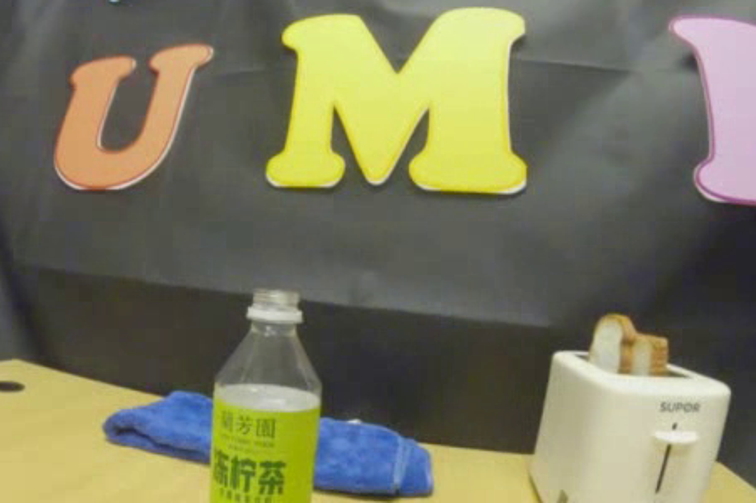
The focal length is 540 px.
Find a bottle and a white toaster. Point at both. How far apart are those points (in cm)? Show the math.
Bottle: at (264, 456), depth ≈ 27.0 cm
White toaster: at (627, 448), depth ≈ 35.3 cm
Gap in the image plane ≈ 26.2 cm
Depth gap = 35.3 - 27.0 = 8.3 cm
Distance = √(gap in the image plane² + depth gap²) = √(26.2² + 8.3²) = 27.5 cm
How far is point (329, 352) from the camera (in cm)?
69.5
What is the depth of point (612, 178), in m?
0.57
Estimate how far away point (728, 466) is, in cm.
51.3
